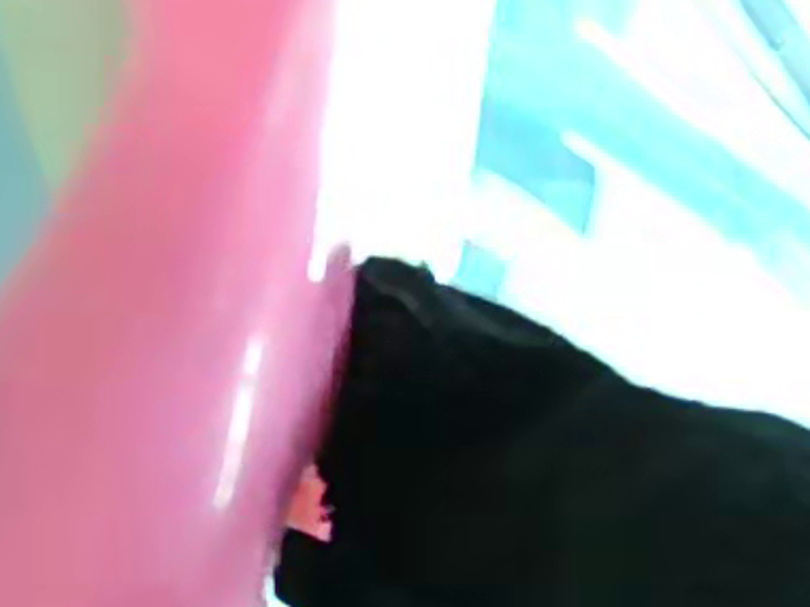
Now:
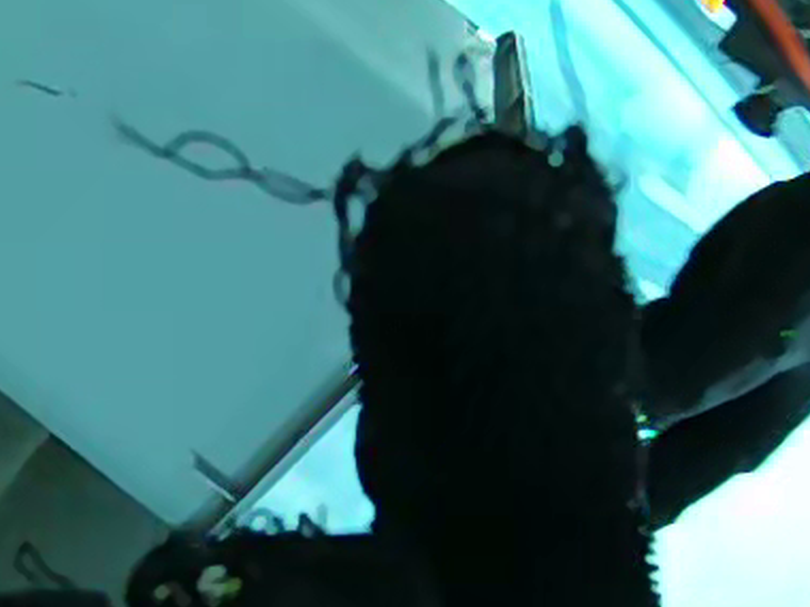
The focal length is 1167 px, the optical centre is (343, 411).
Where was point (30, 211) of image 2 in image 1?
out of view
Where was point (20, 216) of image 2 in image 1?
out of view
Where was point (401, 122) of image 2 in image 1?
out of view
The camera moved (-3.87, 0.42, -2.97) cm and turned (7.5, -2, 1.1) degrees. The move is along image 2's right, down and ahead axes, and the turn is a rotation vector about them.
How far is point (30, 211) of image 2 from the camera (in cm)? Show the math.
Match in image 1: out of view, so can't triangulate
Depth ≈ 35.8 cm
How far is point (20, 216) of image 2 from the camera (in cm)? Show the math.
Match in image 1: out of view, so can't triangulate
Depth ≈ 35.9 cm
